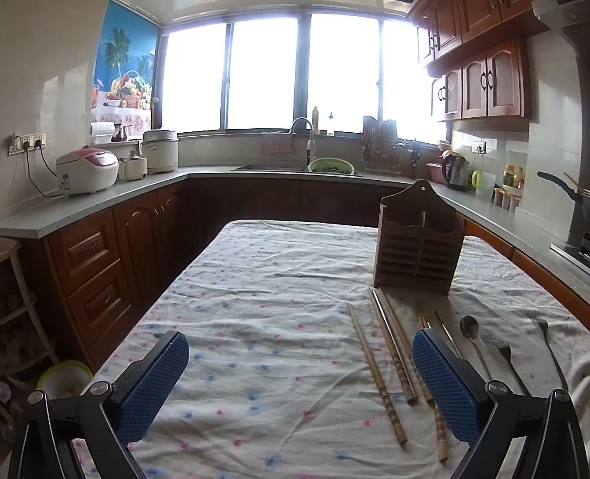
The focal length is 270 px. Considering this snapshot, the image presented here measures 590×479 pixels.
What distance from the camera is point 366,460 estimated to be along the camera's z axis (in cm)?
16.2

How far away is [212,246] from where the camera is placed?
23.25 inches

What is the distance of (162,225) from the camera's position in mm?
1353

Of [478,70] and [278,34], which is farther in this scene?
[278,34]

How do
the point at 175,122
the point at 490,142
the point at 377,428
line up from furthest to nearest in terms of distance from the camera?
the point at 175,122
the point at 490,142
the point at 377,428

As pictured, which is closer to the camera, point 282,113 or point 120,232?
point 120,232

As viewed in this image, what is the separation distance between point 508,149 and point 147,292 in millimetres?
2214

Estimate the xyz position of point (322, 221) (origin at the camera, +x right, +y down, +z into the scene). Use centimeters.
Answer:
(16.3, -10.9, 161.5)

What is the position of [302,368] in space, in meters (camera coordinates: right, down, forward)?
(0.008, 0.139, 0.270)

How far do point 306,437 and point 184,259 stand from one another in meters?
1.617

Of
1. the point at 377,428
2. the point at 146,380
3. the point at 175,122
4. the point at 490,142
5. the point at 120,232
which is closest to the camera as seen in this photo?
the point at 146,380

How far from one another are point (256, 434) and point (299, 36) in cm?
255.5

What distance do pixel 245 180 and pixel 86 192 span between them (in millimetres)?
902

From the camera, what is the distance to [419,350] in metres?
0.098

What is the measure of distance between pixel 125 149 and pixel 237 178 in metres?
0.933

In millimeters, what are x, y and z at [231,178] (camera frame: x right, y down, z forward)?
(-379, -368, 1567)

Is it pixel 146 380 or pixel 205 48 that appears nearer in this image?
pixel 146 380

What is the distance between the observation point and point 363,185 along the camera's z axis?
4.969ft

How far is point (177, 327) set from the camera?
31.9 cm

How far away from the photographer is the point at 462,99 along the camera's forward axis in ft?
4.213

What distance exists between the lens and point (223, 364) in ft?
0.881

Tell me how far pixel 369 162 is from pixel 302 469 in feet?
6.239

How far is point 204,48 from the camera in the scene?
193.8 cm
